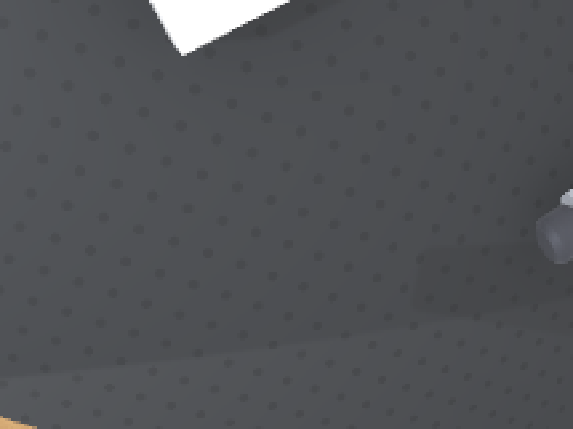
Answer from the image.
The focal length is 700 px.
i need the depth for the point at 355,278
Use centimetres. Round it. Number only. 21
Out of the point at 539,326 and the point at 209,174, which one is the farther away? point at 539,326
Please determine whether the point at 105,347 is closer to the camera than the point at 537,385. Yes.
Depth estimate for the point at 78,337, please. Use centimetres. Round it. Number only. 20
